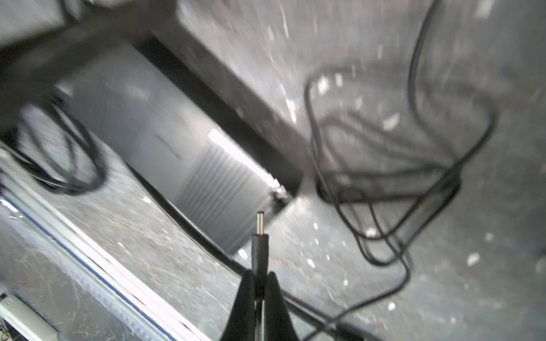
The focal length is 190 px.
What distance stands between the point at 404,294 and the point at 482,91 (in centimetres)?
11.6

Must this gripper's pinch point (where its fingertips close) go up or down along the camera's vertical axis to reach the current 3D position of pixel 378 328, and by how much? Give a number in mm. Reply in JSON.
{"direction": "down", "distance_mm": 60}

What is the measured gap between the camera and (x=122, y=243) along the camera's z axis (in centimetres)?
21.7

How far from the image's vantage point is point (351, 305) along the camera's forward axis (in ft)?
0.469

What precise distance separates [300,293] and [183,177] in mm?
126

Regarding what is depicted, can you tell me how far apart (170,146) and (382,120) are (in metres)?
0.113

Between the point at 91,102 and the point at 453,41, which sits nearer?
the point at 453,41

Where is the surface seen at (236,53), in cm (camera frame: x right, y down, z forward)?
(-1.4, -6.0, 10.4)

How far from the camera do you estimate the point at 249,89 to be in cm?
10.9

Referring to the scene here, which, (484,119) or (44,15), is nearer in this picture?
(484,119)

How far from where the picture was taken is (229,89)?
113 millimetres

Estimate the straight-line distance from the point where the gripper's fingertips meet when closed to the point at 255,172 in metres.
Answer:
0.050

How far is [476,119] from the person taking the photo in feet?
0.270

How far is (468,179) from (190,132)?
0.456 feet

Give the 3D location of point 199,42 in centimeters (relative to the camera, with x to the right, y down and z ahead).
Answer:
(-3.5, -6.8, 10.8)

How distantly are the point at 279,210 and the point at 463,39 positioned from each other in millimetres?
101

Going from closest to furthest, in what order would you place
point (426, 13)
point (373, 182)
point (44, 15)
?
1. point (426, 13)
2. point (373, 182)
3. point (44, 15)

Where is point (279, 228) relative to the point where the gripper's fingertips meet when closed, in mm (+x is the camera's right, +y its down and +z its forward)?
(14, -12, 44)

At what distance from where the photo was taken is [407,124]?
0.298 ft

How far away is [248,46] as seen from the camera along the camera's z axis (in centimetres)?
10.1

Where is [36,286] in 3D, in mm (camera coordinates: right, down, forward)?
(-456, 219, 387)

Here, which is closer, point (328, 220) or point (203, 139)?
point (203, 139)

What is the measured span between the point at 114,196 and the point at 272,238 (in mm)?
161

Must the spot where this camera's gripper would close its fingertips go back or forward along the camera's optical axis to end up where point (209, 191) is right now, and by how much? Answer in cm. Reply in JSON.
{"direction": "forward", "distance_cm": 1.8}

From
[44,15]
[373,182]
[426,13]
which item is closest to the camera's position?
[426,13]

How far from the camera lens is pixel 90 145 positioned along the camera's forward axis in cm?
16.5

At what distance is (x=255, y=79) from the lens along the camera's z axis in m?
0.106
